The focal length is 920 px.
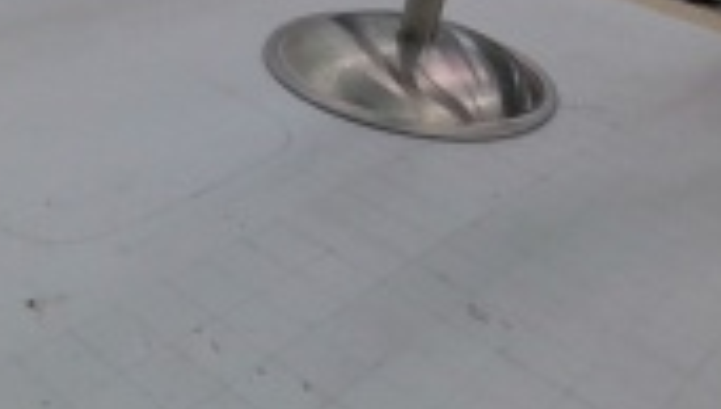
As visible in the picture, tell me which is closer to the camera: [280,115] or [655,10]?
[280,115]

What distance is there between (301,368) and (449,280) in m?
0.077

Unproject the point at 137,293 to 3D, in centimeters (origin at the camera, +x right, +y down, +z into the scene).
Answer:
(-7.3, 2.9, 29.1)

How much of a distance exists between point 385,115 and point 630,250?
12.4 centimetres

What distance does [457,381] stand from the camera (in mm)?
284

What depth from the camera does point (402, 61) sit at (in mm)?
478

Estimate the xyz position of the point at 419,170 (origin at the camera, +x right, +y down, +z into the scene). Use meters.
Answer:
(0.024, -0.014, 0.396)

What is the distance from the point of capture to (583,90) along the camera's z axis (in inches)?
19.85

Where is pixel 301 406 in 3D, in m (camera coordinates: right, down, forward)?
(-0.017, 0.059, 0.262)

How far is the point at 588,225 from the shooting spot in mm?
382

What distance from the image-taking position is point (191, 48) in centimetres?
46.4

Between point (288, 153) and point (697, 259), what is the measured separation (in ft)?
0.546

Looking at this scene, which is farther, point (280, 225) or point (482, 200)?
point (482, 200)

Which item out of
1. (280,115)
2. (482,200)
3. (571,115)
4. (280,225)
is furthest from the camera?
(571,115)

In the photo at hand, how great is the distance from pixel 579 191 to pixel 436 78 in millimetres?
102

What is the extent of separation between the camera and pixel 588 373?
0.301 meters

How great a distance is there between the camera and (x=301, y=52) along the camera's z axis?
1.562ft

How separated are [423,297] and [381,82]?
168mm

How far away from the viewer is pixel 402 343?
11.62 inches

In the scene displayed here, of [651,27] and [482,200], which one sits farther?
[651,27]

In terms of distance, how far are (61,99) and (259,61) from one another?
0.110 metres

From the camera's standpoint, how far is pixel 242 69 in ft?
1.492

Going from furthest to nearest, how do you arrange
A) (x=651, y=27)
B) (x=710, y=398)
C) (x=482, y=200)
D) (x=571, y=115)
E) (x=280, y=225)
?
(x=651, y=27), (x=571, y=115), (x=482, y=200), (x=280, y=225), (x=710, y=398)
